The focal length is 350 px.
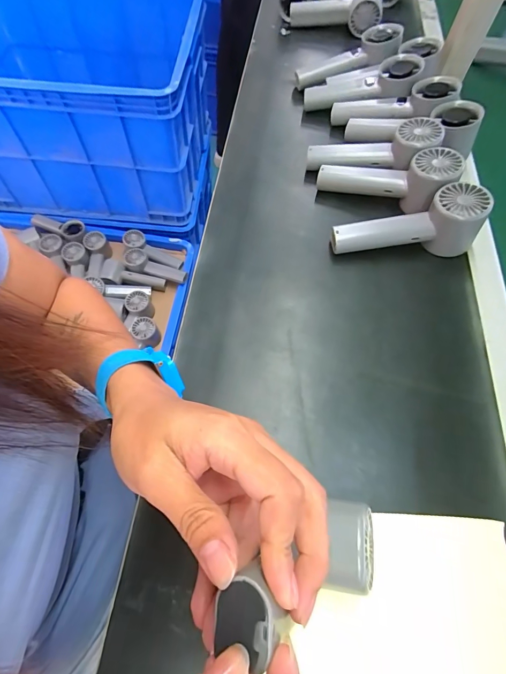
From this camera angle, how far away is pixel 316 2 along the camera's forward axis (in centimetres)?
65.5

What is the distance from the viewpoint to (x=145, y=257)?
874mm

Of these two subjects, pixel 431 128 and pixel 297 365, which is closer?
pixel 297 365

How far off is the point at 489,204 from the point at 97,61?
1161mm

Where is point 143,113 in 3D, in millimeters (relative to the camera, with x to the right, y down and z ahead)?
(-216, -439, 700)

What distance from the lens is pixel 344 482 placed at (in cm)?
29.5

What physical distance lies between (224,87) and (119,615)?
1.499 m

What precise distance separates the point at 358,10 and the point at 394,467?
0.752 m

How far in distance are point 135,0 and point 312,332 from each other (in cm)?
109.0

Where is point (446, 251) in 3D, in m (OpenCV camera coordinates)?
(0.222, -0.098, 0.410)

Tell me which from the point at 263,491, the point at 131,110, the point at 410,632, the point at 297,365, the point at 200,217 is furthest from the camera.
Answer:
the point at 200,217

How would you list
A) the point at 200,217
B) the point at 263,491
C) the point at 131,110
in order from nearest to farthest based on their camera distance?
the point at 263,491 → the point at 131,110 → the point at 200,217

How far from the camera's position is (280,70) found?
613 mm

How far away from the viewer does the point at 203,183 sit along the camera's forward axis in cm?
114.4

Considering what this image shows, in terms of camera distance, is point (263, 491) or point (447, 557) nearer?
point (263, 491)

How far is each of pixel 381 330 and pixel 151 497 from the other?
28.7 centimetres

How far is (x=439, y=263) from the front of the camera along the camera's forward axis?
0.406 metres

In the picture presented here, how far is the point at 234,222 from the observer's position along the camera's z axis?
1.455 feet

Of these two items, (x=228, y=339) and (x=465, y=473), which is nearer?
(x=465, y=473)

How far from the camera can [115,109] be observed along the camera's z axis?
69.8 cm

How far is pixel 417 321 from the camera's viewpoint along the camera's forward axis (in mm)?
369

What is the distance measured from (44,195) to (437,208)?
3.053 ft

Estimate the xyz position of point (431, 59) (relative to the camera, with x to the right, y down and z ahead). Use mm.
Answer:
(261, -405, 530)
